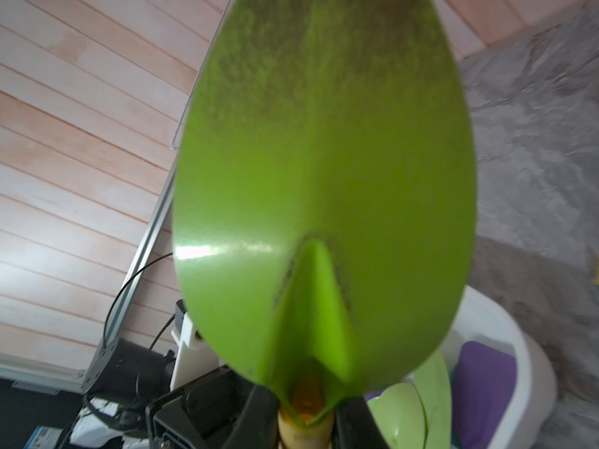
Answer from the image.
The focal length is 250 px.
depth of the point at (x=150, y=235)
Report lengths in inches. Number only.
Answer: 26.0
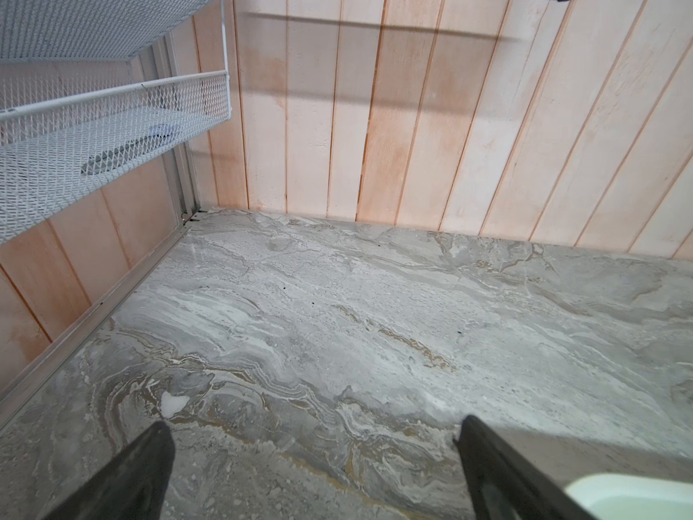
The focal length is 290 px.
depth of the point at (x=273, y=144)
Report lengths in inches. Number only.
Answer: 16.0
